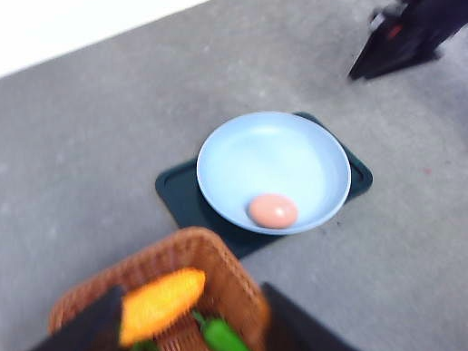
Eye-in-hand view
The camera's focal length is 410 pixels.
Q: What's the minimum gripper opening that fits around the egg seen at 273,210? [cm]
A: 6.3 cm.
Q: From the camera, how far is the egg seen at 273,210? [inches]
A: 19.9 in.
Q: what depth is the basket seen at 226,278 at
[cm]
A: 45.0 cm.
